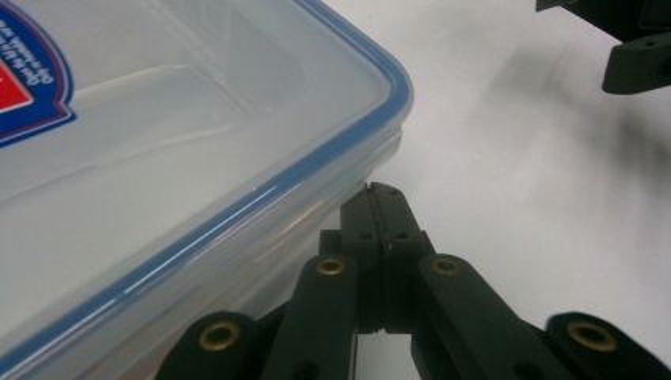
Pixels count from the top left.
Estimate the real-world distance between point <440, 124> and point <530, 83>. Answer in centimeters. 10.5 cm
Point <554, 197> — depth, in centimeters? 19.7 cm
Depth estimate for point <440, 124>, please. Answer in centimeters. 20.5 cm
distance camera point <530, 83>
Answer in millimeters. 254 mm
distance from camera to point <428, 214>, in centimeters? 16.7 cm
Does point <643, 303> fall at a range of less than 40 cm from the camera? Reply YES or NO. YES
